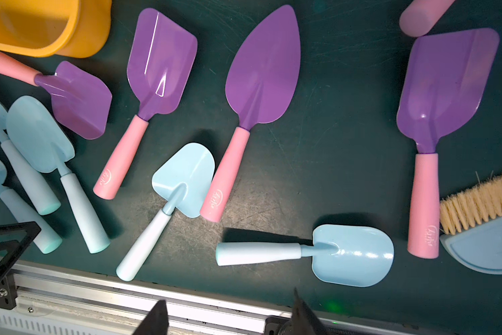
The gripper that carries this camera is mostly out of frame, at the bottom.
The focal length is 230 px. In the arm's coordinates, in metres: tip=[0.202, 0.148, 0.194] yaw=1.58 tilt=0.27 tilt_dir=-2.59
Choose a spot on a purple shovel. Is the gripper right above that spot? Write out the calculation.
Purple shovel: pixel (451, 59)
Where the gripper would land: (248, 196)
Gap right in the picture ≈ 0.182 m
Gap up in the picture ≈ 0.132 m
Picture right, in the arm's axes = (cos(yaw), sin(yaw)) = (cos(1.58), sin(1.58)) = (-0.009, 1.000)
Picture up, in the arm's axes = (-sin(yaw), cos(yaw)) = (-1.000, -0.009)
Move = gap right × picture right + gap up × picture up = 0.182 × (-0.009, 1.000) + 0.132 × (-1.000, -0.009) = (-0.134, 0.181) m
Target = tip + move = (0.202, 0.148) + (-0.134, 0.181) = (0.068, 0.329) m
Distance to move = √((-0.134)² + 0.181²) = 0.225 m
Lined up (within 0.02 m)? 0.225 ≥ 0.02, so no
